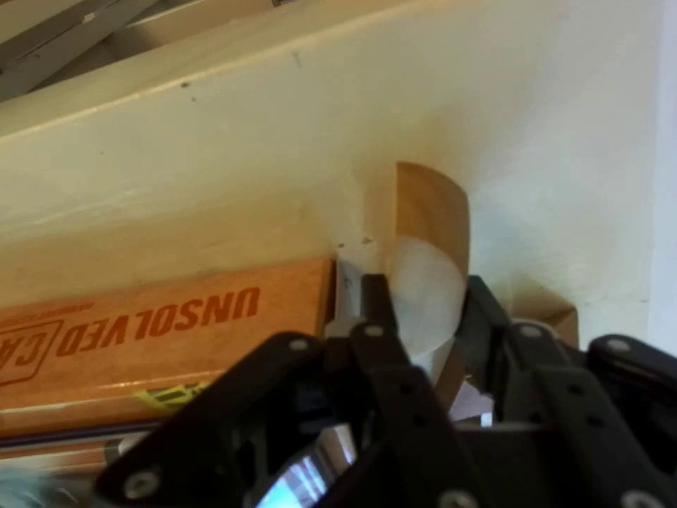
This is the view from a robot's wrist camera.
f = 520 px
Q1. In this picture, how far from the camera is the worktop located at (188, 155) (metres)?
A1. 0.167 metres

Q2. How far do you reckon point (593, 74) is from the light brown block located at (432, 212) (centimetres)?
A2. 5.8 centimetres

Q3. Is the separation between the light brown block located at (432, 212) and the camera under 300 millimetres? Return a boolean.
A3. True

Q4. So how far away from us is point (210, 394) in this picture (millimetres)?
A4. 102 millimetres

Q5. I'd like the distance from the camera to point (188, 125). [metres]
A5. 0.161 metres

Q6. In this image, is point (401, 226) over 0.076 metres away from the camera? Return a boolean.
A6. True

